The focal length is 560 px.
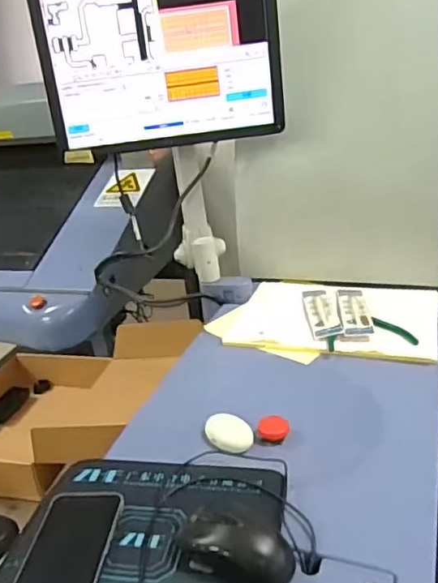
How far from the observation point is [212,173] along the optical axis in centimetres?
110.4

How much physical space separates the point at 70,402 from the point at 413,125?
96.4cm

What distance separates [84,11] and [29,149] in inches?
68.79

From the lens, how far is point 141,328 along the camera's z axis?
4.433 feet

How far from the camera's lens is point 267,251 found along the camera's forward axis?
1120 millimetres

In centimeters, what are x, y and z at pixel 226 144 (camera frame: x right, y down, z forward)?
(1.5, -28.3, 107.3)

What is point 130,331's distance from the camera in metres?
1.332

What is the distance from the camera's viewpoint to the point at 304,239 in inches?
43.93

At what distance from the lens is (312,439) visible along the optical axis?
684 mm

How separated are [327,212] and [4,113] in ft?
6.053

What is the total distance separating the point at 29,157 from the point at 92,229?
86.8 cm

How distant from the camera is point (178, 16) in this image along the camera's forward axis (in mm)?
867

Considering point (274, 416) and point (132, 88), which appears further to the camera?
point (132, 88)

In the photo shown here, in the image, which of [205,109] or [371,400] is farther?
[205,109]

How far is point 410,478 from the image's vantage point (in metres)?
0.591

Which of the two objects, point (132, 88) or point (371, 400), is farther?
point (132, 88)

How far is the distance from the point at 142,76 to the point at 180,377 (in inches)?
19.06

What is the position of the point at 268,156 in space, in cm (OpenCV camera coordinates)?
(9.7, -26.3, 108.3)

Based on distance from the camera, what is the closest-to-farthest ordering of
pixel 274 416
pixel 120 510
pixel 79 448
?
pixel 120 510 < pixel 274 416 < pixel 79 448

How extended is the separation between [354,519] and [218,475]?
0.147 m

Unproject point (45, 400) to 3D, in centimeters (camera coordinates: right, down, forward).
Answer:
(-42.0, 26.2, 134.6)

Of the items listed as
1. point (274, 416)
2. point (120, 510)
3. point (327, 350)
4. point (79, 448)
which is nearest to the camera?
point (120, 510)

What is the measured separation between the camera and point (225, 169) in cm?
109.7
